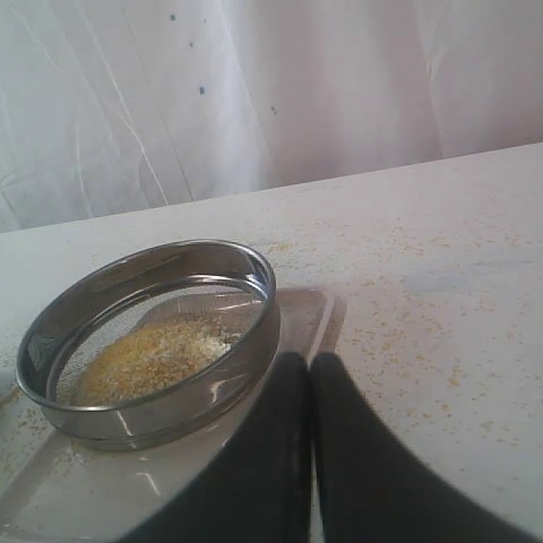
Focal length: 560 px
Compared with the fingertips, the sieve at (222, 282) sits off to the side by 7 cm left.
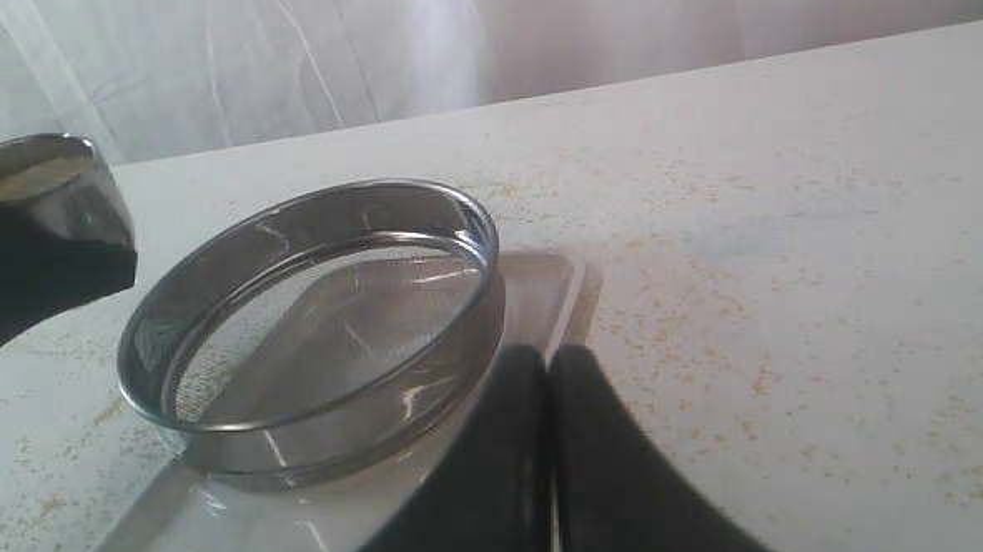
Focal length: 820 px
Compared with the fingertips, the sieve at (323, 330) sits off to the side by 12 cm left.
